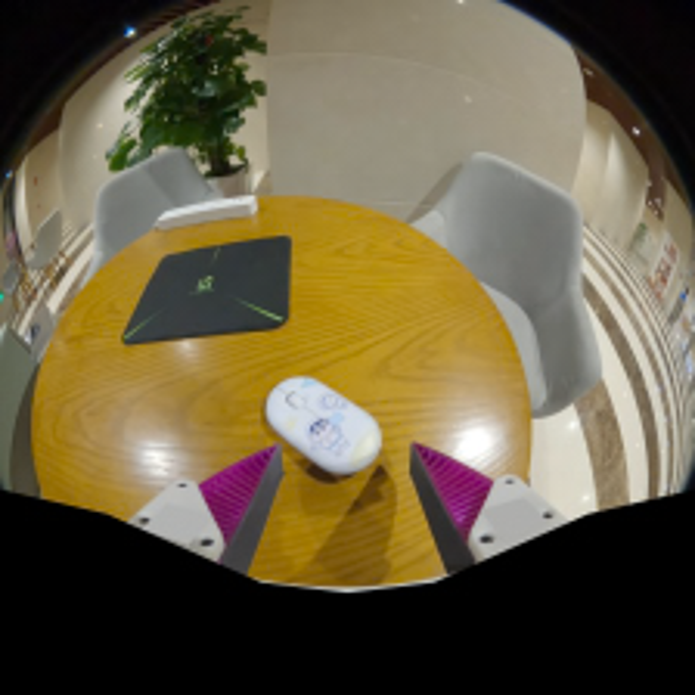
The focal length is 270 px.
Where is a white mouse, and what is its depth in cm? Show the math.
Pixel: (333, 432)
Endpoints: (304, 452), (341, 398)
Apparent size = √((341 - 304)² + (452 - 398)²) = 65 px
True size ≈ 5.4 cm
Distance from the camera = focal length × true size / apparent size = 270 × 5.4 / 65 = 22.4 cm
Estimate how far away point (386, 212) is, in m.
0.98
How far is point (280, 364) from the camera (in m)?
0.27
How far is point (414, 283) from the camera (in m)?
0.36
